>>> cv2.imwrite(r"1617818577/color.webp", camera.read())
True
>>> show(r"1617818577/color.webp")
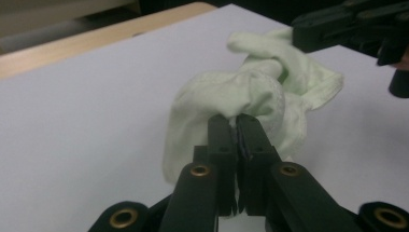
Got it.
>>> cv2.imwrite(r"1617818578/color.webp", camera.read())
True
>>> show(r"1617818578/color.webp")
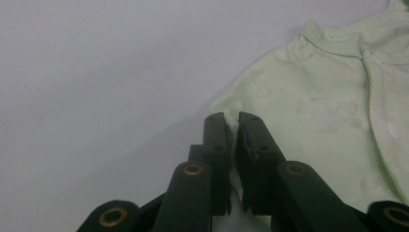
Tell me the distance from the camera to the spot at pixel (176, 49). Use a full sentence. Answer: The picture puts the spot at pixel (176, 49) at a depth of 13.9 centimetres.
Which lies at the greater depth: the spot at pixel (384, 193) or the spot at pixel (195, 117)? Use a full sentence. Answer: Ranking the spot at pixel (384, 193) and the spot at pixel (195, 117) by depth, the farther comes out as the spot at pixel (195, 117).
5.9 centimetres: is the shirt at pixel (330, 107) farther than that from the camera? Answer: Yes
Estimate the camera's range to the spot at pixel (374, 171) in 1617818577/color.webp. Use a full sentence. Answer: The camera sees the spot at pixel (374, 171) in 1617818577/color.webp at a depth of 24.0 centimetres.
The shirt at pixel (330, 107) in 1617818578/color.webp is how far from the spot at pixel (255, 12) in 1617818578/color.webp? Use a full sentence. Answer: A string stretched from the spot at pixel (255, 12) in 1617818578/color.webp to the shirt at pixel (330, 107) in 1617818578/color.webp would measure 9.1 centimetres.
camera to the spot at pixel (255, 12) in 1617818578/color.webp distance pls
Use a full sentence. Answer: The picture puts the spot at pixel (255, 12) in 1617818578/color.webp at a depth of 16.2 centimetres.
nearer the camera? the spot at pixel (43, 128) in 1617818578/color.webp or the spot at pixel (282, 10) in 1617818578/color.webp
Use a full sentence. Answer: Of the two, the spot at pixel (43, 128) in 1617818578/color.webp and the spot at pixel (282, 10) in 1617818578/color.webp, the one nearest the camera is the spot at pixel (43, 128) in 1617818578/color.webp.
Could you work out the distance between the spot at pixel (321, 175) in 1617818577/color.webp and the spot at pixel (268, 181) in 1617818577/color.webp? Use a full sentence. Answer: The segment joining the spot at pixel (321, 175) in 1617818577/color.webp and the spot at pixel (268, 181) in 1617818577/color.webp has a length of 19.4 centimetres.
